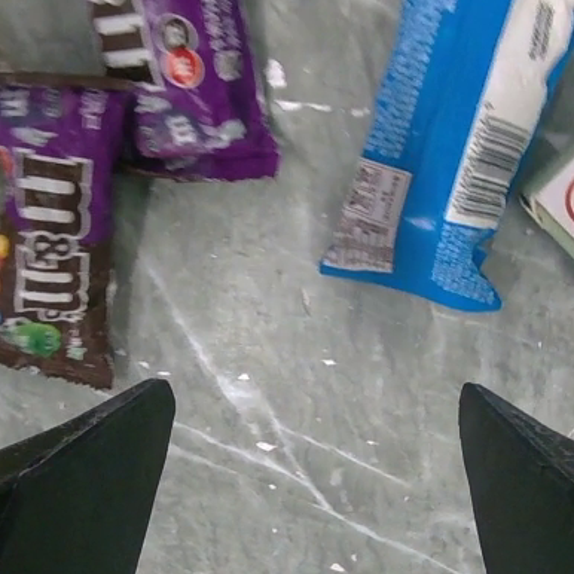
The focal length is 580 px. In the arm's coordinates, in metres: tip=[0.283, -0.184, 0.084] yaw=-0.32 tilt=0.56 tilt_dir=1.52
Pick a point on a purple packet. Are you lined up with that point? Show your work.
Purple packet: pixel (57, 127)
Where the gripper would land: (377, 315)
Gap right in the image ≈ -0.097 m
Gap up in the image ≈ 0.068 m
Image right, in the arm's axes = (cos(yaw), sin(yaw)) = (cos(-0.32), sin(-0.32)) = (0.949, -0.315)
Image up, in the arm's axes = (-sin(yaw), cos(yaw)) = (0.315, 0.949)
Move = gap right * image right + gap up * image up = -0.097 * (0.949, -0.315) + 0.068 * (0.315, 0.949) = (-0.071, 0.095) m
Goal = tip + move = (0.283, -0.184) + (-0.071, 0.095) = (0.212, -0.089) m
Length of the move = sqrt((-0.071)^2 + 0.095^2) = 0.119 m
Lined up (within 0.02 m)? 0.119 >= 0.02, so no
